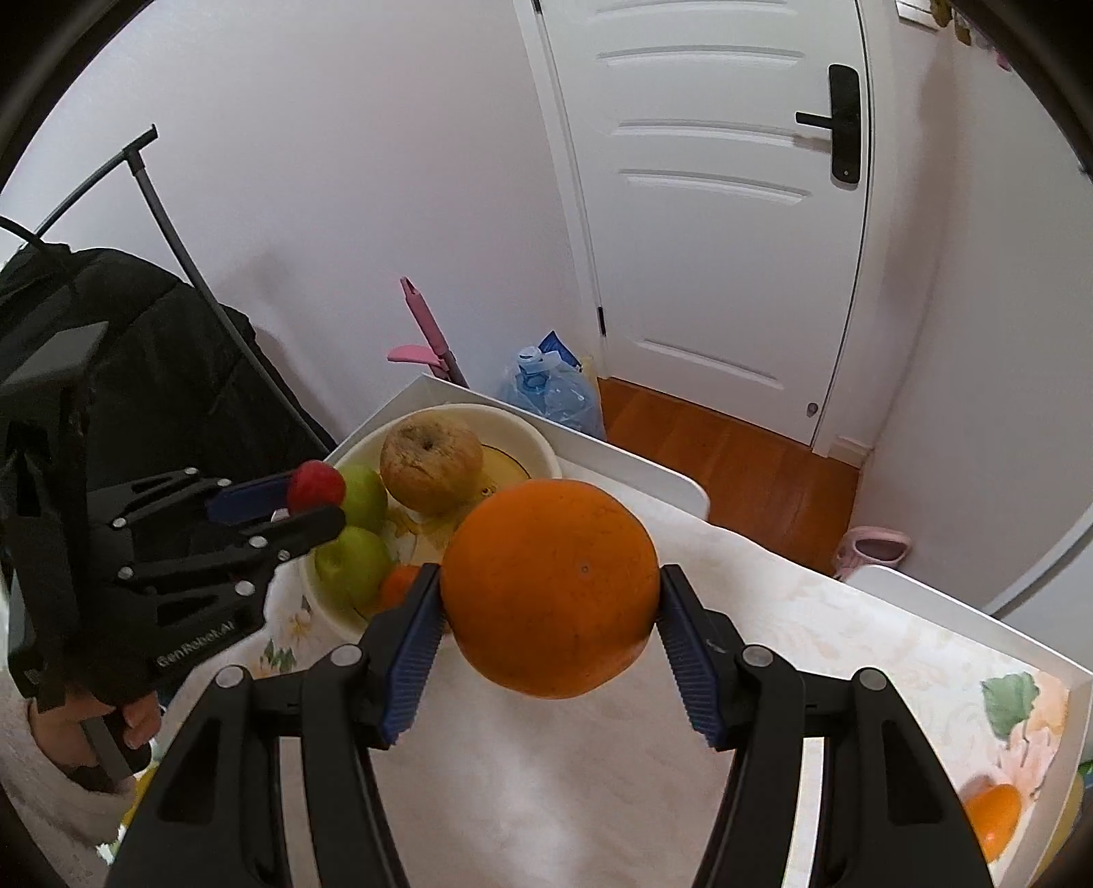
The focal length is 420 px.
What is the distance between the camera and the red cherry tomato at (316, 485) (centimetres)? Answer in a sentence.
Along the camera's viewing axis, the red cherry tomato at (316, 485) is 17.8cm out.
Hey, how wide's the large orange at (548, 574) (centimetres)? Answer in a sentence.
From the image, the width of the large orange at (548, 574) is estimated at 5.8cm.
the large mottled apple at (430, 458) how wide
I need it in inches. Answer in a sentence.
The real width of the large mottled apple at (430, 458) is roughly 2.7in.
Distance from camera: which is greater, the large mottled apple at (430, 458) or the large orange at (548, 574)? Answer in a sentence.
Between the large mottled apple at (430, 458) and the large orange at (548, 574), the object deeper in the scene is the large mottled apple.
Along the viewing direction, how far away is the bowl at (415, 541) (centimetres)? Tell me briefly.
From the lens, the bowl at (415, 541) is about 29.0cm away.
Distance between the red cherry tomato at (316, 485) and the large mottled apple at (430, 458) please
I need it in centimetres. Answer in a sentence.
A string stretched from the red cherry tomato at (316, 485) to the large mottled apple at (430, 458) would measure 9.1cm.
